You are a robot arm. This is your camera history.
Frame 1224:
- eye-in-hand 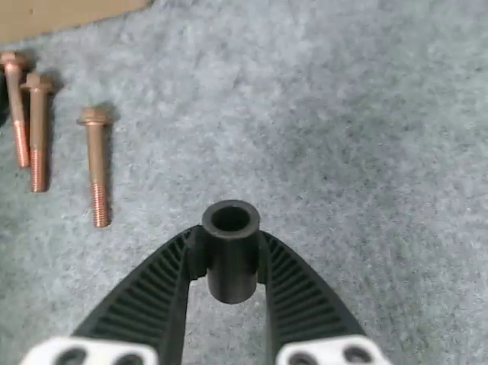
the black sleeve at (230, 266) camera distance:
11.6 centimetres
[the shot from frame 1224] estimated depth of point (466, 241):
20.4 centimetres
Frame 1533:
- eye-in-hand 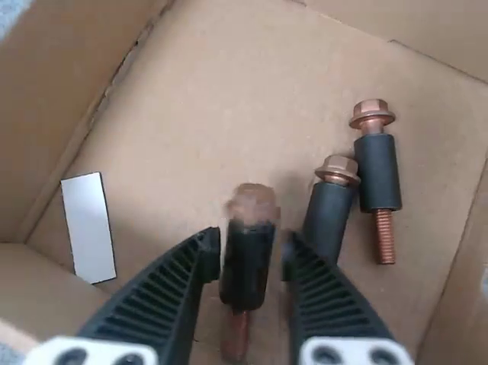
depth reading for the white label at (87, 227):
15.7 centimetres
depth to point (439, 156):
17.3 centimetres
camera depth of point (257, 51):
18.1 centimetres
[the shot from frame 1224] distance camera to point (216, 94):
22.2 centimetres
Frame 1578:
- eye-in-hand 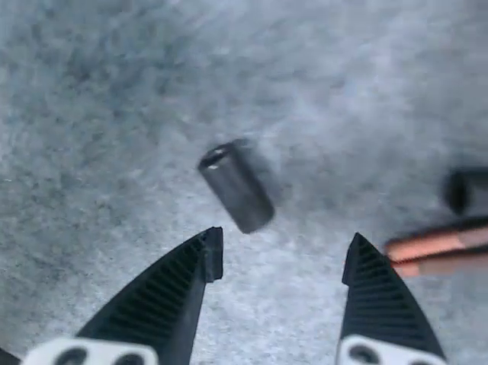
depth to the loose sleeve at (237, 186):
13.0 centimetres
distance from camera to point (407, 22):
11.9 centimetres
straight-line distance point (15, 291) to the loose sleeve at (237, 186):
13.6 centimetres
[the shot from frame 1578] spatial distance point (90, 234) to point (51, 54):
7.9 centimetres
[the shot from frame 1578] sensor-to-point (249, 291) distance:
17.7 centimetres
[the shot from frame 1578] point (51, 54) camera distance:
12.4 centimetres
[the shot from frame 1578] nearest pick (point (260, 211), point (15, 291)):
Point (260, 211)
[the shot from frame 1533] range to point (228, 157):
16.8 centimetres
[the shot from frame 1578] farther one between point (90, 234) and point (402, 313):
Point (90, 234)
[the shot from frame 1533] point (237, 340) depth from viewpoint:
14.3 centimetres
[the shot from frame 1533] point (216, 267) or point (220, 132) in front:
Point (216, 267)
